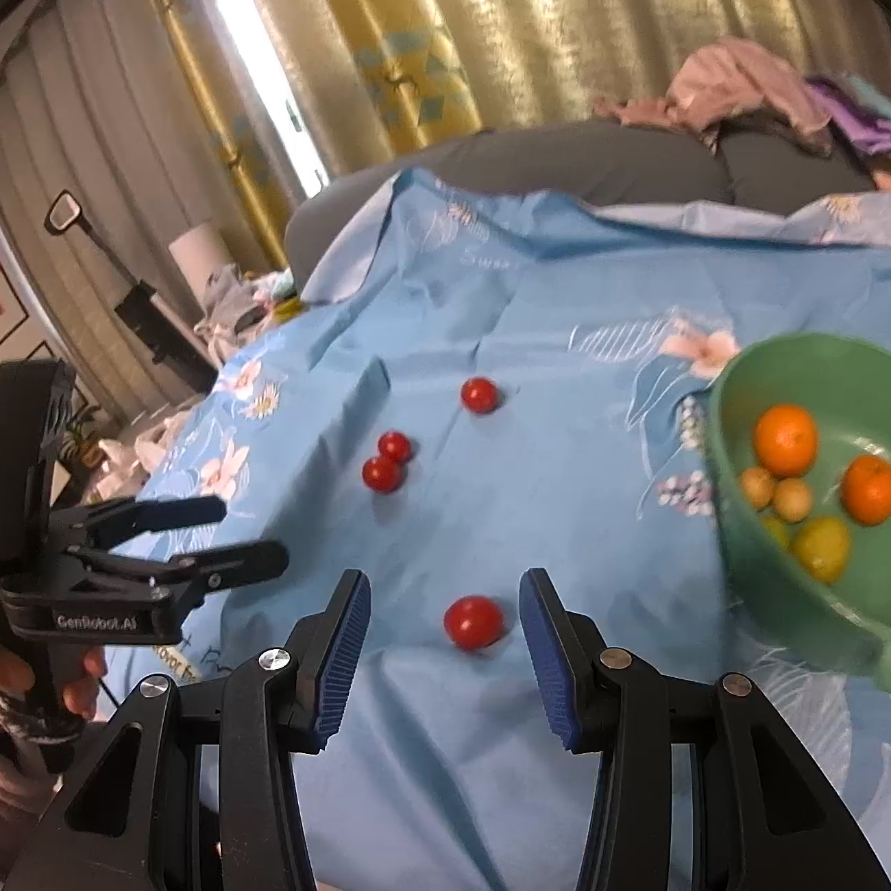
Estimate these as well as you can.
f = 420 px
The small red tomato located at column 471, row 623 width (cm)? 2.9 centimetres
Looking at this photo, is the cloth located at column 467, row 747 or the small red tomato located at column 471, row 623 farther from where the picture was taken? The small red tomato
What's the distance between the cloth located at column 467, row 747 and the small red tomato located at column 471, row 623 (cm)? 6.2 centimetres
